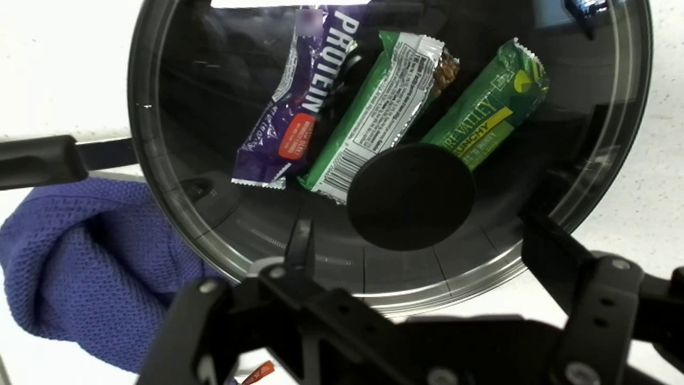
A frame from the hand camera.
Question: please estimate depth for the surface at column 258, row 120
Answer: 25.3 centimeters

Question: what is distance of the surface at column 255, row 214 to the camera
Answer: 28.8 centimeters

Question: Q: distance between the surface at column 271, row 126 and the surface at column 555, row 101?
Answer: 18.8 centimeters

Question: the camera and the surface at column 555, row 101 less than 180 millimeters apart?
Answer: no

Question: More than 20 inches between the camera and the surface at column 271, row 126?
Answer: no

